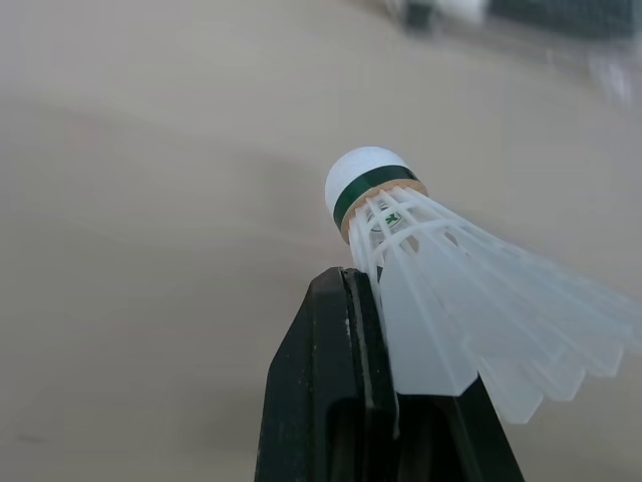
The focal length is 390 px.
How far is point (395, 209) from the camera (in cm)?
9.3
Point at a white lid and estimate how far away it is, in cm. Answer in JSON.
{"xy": [362, 160], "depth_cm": 10.8}
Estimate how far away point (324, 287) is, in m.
0.074
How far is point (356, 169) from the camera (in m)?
0.106
